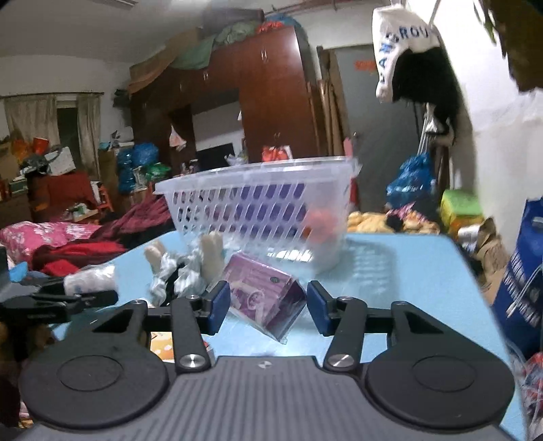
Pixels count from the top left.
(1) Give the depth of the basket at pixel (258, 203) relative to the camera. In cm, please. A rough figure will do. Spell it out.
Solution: Twenty-nine centimetres.
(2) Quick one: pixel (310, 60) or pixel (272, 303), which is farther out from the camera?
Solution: Pixel (310, 60).
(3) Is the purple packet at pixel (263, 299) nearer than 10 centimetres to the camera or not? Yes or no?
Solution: No.
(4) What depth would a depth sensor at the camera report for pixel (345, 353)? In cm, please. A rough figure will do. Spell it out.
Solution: Six centimetres.
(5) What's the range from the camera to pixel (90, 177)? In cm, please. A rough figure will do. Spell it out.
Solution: Three hundred five centimetres.
